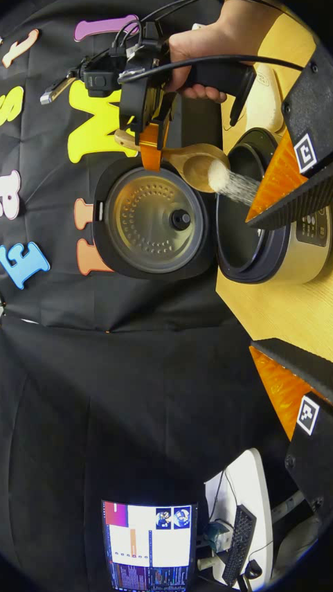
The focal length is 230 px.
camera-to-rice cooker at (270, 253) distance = 22.9 centimetres.
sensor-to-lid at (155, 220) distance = 37.7 centimetres.
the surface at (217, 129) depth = 62.8 centimetres.
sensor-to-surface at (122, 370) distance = 88.8 centimetres.
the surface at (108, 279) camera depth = 88.7 centimetres.
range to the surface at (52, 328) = 97.0 centimetres.
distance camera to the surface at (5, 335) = 86.9 centimetres.
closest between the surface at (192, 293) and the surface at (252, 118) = The surface at (252, 118).
